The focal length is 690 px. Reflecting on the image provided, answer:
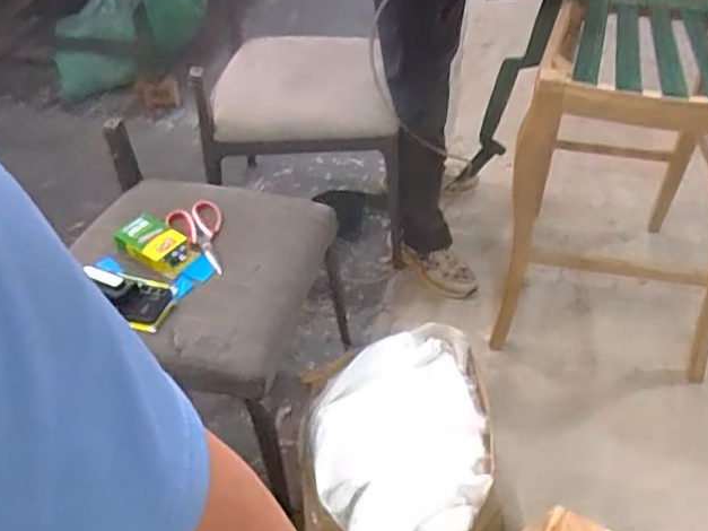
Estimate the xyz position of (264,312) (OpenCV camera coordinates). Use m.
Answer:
(-0.145, 0.077, 1.154)

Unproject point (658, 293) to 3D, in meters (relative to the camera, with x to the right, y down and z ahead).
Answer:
(0.779, 0.071, 1.697)

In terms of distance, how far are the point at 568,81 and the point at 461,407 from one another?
625mm

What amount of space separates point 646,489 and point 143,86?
2.026m

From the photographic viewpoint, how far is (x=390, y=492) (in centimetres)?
118.4

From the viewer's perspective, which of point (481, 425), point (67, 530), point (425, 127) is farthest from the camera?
point (425, 127)

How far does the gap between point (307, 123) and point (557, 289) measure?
799mm

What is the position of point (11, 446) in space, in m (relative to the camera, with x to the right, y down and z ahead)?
(-0.103, 0.055, 0.219)

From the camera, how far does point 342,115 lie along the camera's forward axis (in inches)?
63.79

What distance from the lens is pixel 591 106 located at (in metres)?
1.178

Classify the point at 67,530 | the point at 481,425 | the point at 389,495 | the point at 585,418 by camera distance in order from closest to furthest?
the point at 67,530 → the point at 389,495 → the point at 481,425 → the point at 585,418

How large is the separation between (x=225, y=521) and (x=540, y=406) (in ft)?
4.299

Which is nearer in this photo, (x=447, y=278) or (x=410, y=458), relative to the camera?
(x=410, y=458)

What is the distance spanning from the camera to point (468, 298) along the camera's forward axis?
5.733 feet

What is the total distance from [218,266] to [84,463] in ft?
3.441

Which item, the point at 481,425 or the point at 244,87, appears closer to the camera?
the point at 481,425

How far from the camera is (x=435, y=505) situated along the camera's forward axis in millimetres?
1163

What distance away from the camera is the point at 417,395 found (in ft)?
4.285

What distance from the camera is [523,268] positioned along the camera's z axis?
149.6 centimetres

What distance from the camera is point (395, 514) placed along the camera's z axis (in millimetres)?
1170

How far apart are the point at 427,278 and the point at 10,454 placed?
1619 mm

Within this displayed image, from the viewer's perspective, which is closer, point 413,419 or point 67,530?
point 67,530

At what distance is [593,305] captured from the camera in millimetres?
1799
